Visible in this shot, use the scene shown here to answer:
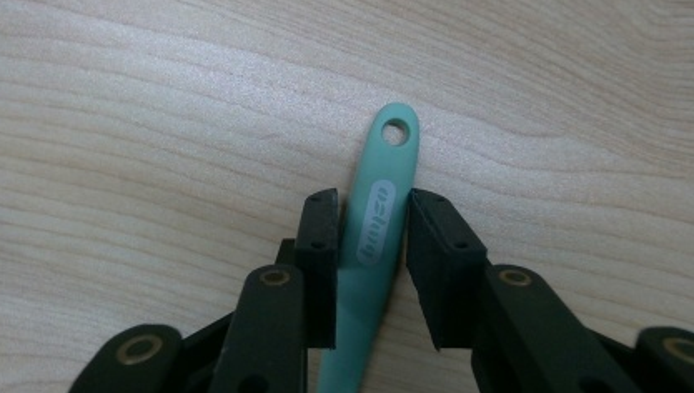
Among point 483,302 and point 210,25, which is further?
point 210,25

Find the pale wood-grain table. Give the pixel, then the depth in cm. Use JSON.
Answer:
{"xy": [158, 122], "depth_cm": 10.8}

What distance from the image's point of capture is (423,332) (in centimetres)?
11.4

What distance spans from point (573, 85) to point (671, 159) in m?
0.039

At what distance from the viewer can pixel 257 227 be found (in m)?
0.111

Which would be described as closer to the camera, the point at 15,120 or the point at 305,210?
the point at 305,210

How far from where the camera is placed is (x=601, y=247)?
114mm

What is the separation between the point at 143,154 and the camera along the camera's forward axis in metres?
0.108

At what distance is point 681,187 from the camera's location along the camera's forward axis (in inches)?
4.45

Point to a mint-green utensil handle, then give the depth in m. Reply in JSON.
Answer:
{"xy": [375, 238], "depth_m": 0.088}

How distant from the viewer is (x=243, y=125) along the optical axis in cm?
10.8

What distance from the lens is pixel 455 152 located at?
0.363 feet

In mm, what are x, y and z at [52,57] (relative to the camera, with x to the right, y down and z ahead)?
(-87, -41, 106)

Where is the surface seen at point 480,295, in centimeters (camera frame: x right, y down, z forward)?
(2.6, 1.9, 7.0)

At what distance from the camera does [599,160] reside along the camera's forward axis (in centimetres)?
11.2

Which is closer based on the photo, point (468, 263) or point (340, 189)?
point (468, 263)

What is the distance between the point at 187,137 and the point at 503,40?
3.92 inches

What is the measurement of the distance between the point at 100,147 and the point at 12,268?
0.047m

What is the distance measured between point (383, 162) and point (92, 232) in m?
0.091
